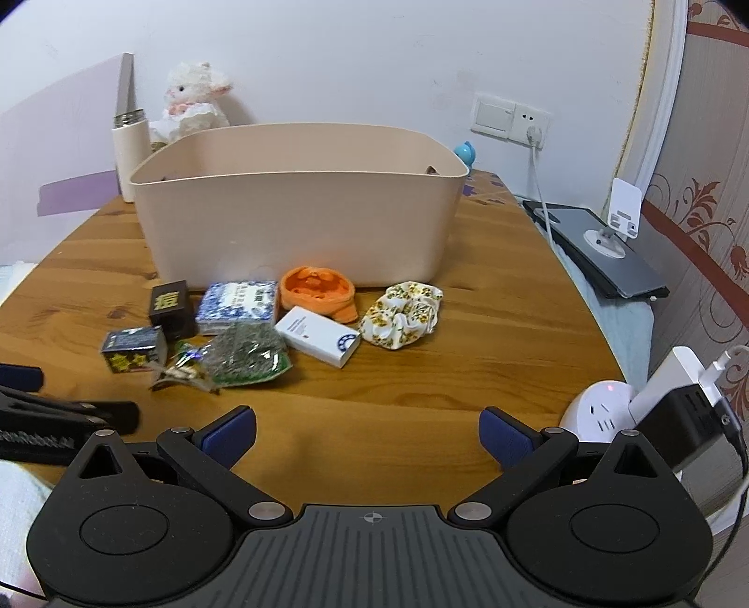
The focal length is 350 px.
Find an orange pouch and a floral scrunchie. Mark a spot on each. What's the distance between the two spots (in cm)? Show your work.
Orange pouch: pixel (318, 290), depth ≈ 29.7 cm
Floral scrunchie: pixel (402, 313), depth ≈ 27.2 cm
Offset across the image ≈ 7.3 cm
Depth offset = 29.7 - 27.2 = 2.5 cm
Total distance = sqrt(offset across the image^2 + depth offset^2) = sqrt(7.3^2 + 2.5^2) = 7.7 cm
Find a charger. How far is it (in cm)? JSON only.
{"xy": [656, 412], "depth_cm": 14.1}
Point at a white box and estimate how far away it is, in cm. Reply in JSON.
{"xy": [321, 337], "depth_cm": 25.8}
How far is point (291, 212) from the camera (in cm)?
24.8
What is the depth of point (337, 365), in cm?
25.2
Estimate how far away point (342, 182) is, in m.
0.237
